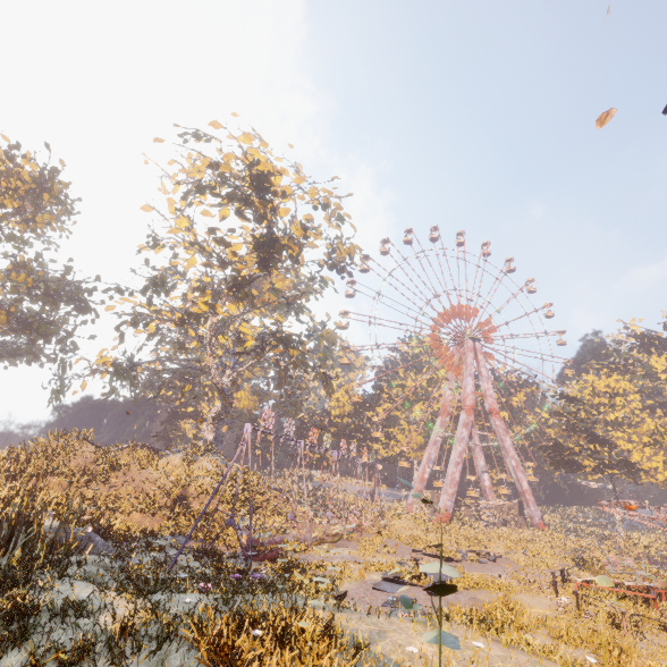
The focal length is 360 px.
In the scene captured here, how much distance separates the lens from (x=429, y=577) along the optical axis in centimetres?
1631

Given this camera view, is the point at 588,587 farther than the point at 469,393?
No

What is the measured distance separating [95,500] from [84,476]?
2.59 meters

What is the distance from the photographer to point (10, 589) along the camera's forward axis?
23.9 feet

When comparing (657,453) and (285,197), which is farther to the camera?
(657,453)

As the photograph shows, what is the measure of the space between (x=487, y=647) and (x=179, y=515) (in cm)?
2141

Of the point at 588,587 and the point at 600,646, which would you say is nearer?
the point at 600,646

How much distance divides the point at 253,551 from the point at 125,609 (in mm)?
12858

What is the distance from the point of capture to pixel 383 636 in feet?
24.4

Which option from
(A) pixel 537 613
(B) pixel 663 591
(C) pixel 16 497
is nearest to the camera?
(A) pixel 537 613

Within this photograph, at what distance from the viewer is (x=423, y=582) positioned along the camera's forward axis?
1673 centimetres

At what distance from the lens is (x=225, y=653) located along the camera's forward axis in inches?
217

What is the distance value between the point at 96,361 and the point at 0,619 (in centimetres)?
2242

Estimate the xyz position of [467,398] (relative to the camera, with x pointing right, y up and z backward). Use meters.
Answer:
(19.31, -9.38, -52.26)

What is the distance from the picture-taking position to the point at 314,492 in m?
59.3

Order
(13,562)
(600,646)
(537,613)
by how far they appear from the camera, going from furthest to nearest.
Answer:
(537,613)
(600,646)
(13,562)

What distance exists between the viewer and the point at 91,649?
5.40m

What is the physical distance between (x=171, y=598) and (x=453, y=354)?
5439cm

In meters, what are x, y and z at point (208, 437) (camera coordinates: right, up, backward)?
(-13.09, -10.84, -37.68)

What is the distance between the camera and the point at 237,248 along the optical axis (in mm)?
28962

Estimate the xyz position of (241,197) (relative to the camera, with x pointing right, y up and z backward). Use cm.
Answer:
(-622, 912, -2445)

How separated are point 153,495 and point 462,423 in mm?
39609

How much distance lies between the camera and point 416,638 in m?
7.67
